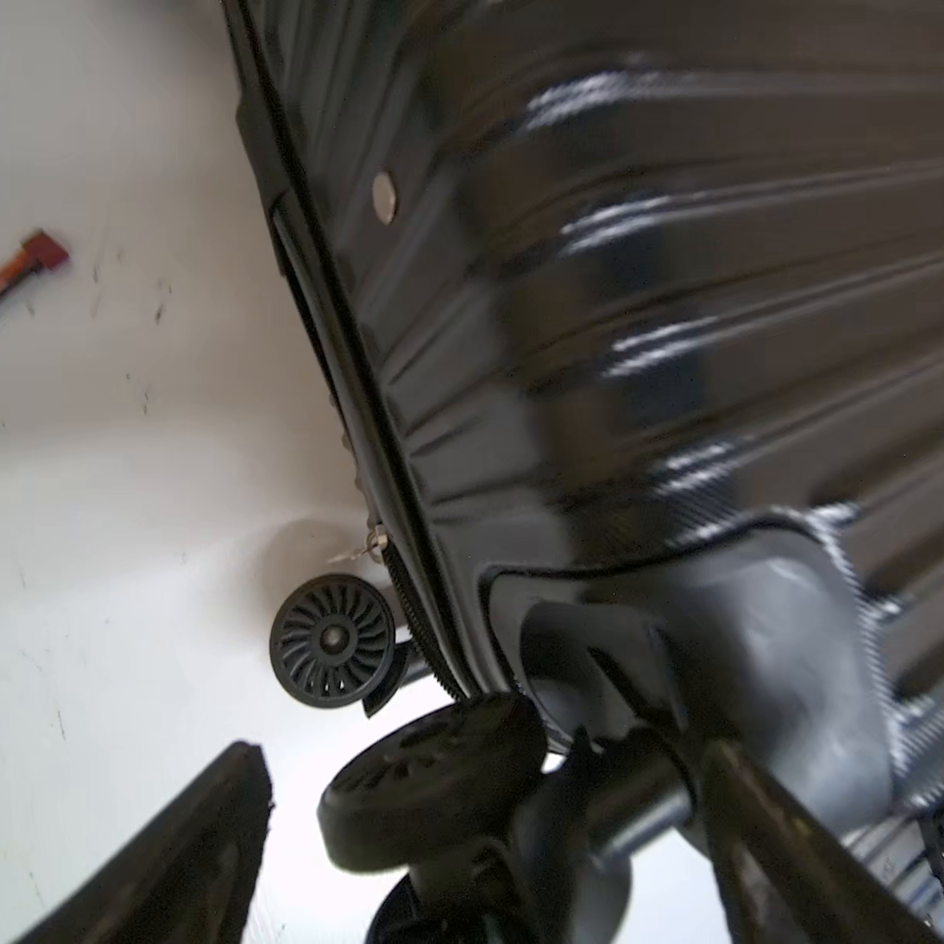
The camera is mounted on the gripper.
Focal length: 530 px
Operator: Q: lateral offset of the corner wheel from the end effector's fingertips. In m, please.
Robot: left by 0.009
